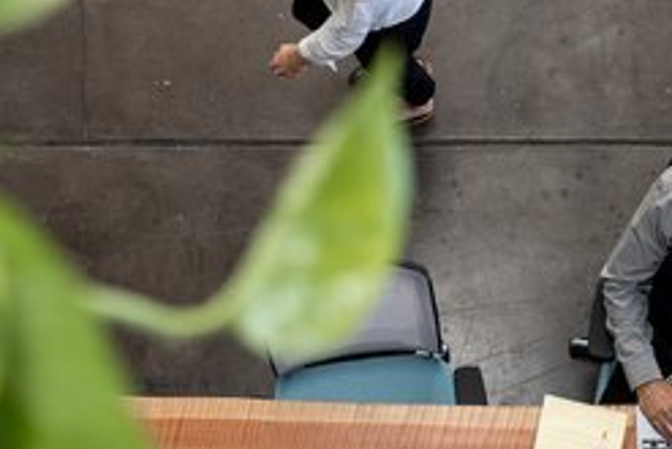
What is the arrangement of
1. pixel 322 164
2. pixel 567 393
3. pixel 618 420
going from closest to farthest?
1. pixel 322 164
2. pixel 618 420
3. pixel 567 393

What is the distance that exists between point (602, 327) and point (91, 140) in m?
1.74

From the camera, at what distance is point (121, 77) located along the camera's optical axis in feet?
13.8

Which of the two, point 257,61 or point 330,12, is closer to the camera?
point 330,12

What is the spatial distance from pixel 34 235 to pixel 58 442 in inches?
2.7

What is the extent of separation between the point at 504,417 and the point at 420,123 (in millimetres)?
1323

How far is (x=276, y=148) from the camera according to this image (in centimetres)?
414

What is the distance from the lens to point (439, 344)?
324 centimetres

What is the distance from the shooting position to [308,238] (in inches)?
19.0

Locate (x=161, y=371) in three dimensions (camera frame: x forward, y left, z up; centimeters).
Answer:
(405, 51, -44)

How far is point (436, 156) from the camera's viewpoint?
408cm

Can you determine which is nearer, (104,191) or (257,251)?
(257,251)

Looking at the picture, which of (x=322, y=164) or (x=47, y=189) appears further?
(x=47, y=189)

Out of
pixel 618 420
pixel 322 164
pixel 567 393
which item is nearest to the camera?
pixel 322 164

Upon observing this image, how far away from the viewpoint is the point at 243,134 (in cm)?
415

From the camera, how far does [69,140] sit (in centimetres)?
421

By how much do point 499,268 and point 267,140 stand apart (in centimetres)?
80

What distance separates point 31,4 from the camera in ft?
1.57

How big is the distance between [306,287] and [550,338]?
3.58 metres

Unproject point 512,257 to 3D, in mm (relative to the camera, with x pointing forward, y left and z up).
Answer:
(4038, -536, -98)

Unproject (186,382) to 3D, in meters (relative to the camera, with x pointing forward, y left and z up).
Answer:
(4.05, 0.44, -0.47)

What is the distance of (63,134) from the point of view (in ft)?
13.8

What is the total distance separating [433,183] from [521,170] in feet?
0.88
